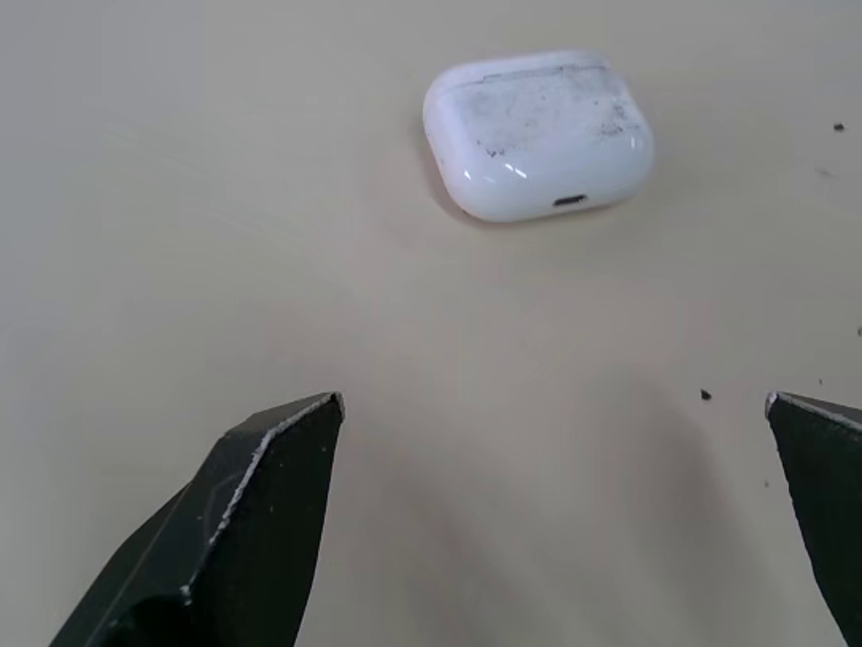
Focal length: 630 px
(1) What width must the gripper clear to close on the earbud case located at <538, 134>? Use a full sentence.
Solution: A gripper closing on the earbud case located at <538, 134> needs an opening of about 49 millimeters.
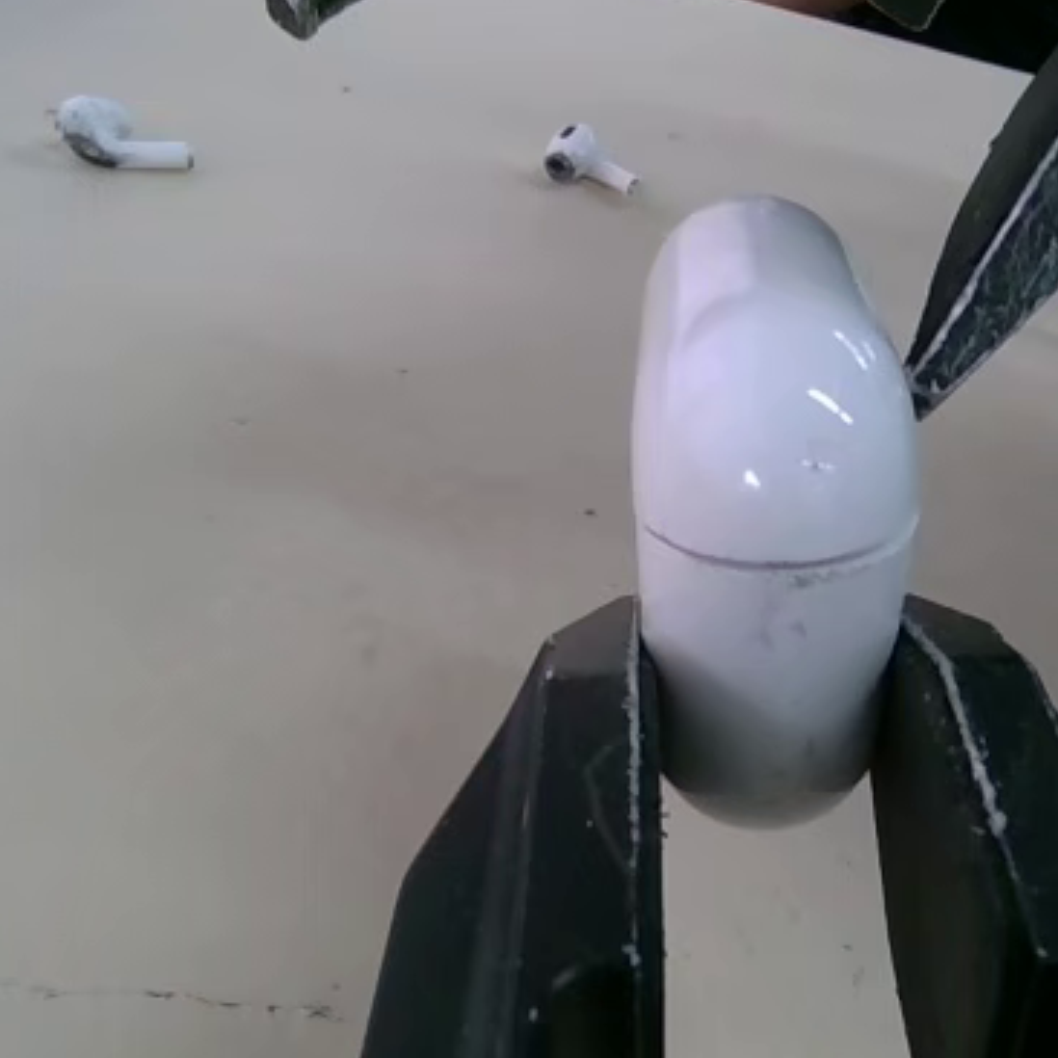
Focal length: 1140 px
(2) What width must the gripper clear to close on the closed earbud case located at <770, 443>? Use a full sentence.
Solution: A gripper closing on the closed earbud case located at <770, 443> needs an opening of about 19 millimeters.
